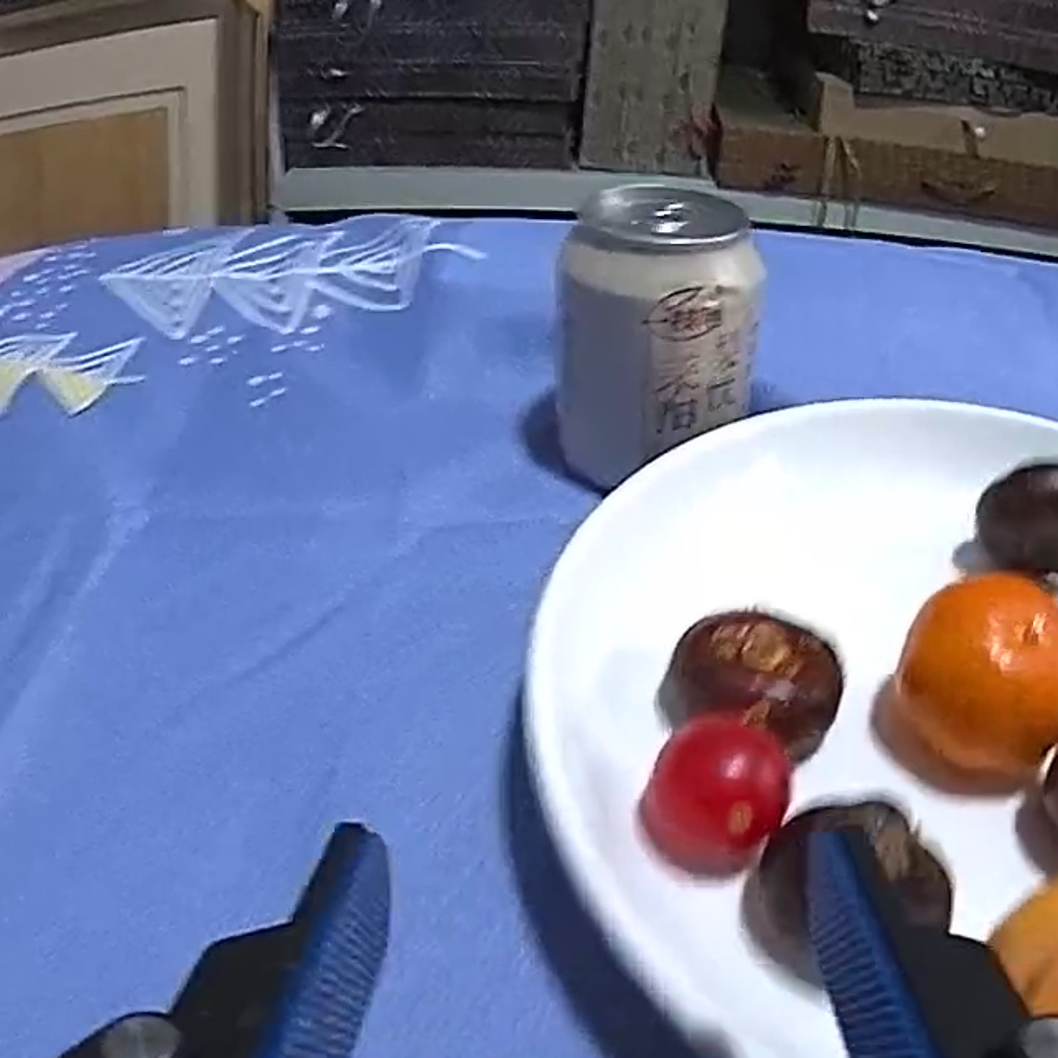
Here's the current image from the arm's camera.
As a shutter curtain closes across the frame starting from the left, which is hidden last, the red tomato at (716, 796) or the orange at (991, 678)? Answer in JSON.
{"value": "the orange"}
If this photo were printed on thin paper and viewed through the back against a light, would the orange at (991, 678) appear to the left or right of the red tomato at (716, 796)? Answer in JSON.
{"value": "left"}
